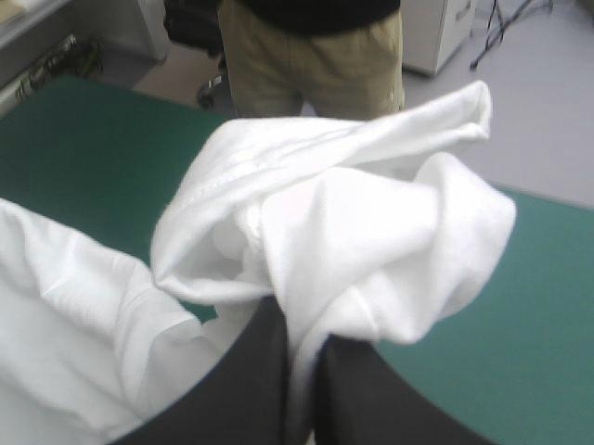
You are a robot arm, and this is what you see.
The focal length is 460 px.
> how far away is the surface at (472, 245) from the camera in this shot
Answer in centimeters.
9.8
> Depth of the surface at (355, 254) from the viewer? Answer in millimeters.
95
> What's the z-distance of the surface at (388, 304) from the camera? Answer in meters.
0.094
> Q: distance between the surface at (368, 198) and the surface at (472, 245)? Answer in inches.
0.9
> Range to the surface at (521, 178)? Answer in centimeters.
154.1
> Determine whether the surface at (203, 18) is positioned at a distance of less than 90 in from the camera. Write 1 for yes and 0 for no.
1
